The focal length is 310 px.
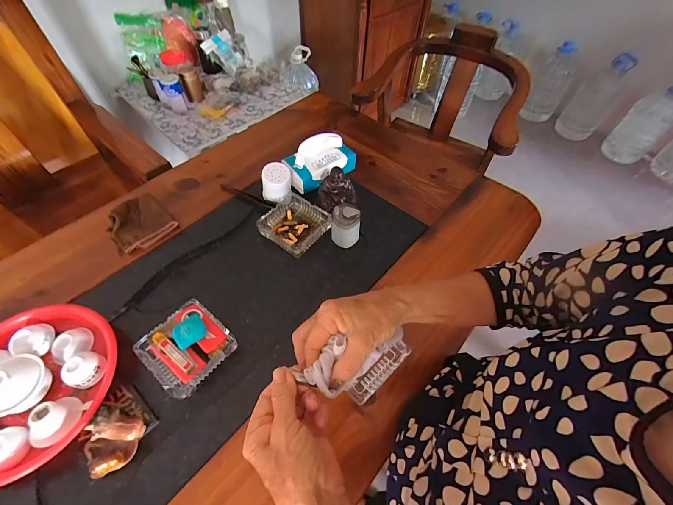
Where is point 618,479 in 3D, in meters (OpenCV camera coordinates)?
(0.152, 0.123, 0.167)

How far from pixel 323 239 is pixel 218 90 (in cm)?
98.3

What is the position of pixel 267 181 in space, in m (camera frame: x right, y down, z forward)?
(-0.149, -0.152, 0.666)

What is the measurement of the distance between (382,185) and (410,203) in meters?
0.081

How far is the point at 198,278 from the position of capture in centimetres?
61.9

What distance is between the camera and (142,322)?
0.568 m

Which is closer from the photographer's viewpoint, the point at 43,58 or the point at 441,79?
the point at 43,58

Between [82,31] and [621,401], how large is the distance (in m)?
1.742

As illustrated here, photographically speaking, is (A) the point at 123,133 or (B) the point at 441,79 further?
(B) the point at 441,79

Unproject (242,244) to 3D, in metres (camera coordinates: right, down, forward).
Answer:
(-0.200, -0.017, 0.659)

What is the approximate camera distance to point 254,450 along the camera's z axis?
25.4 centimetres

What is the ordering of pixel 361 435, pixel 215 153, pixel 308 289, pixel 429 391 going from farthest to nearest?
pixel 215 153 → pixel 308 289 → pixel 361 435 → pixel 429 391

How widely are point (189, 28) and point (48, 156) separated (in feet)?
2.546

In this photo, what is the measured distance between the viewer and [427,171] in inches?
31.22

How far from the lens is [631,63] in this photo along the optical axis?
5.937 ft

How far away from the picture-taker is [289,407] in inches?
10.38

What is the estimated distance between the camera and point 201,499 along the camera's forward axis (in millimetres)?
417

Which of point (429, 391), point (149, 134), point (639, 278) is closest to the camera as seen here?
point (639, 278)

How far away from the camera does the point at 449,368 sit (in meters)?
0.403

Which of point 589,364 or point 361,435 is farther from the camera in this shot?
point 361,435

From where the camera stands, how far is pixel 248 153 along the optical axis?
0.846 meters

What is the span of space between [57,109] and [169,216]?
98.3 cm

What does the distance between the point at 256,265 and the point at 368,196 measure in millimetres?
303
